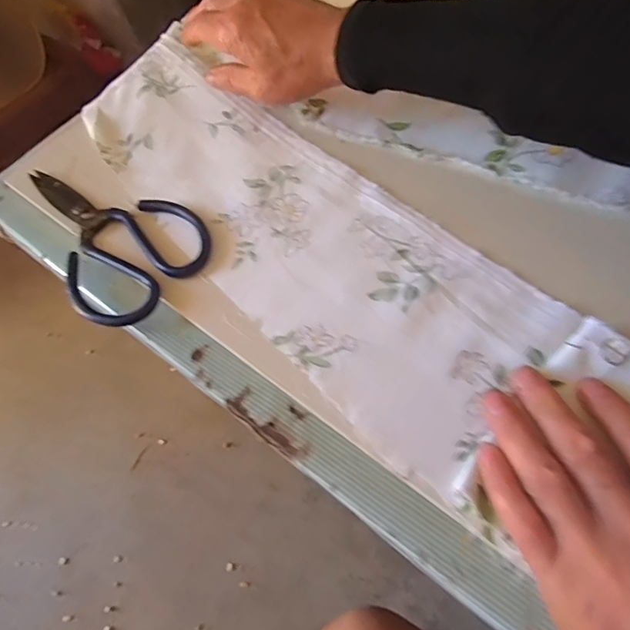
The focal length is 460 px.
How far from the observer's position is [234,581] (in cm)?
82.2

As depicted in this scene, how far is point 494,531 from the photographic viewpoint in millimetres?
233

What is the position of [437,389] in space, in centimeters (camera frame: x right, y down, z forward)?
(7.3, 4.4, 27.4)

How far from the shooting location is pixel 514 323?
28.4 centimetres

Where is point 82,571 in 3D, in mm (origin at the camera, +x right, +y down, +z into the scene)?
(-422, 464, 859)

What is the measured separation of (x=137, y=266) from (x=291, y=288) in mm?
118

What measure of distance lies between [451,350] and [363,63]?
199 mm

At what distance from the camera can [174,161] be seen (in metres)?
0.40

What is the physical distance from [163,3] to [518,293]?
1685 mm

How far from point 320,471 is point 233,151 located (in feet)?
0.89

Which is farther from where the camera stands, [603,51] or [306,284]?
[306,284]

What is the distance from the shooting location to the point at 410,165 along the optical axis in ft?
1.18

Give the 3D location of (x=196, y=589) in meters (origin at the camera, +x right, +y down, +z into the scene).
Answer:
(-0.206, 0.479, 0.827)

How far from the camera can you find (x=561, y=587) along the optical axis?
0.20 metres

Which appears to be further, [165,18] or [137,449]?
[165,18]

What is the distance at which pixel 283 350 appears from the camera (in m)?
0.30

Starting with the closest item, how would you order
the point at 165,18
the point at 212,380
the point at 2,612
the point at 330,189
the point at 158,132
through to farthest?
the point at 212,380
the point at 330,189
the point at 158,132
the point at 2,612
the point at 165,18

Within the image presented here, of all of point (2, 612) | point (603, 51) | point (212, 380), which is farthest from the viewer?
point (2, 612)

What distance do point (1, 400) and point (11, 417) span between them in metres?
0.05

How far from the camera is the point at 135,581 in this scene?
848 mm

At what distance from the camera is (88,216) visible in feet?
1.21

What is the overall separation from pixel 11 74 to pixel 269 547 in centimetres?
117.6

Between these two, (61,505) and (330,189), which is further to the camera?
(61,505)
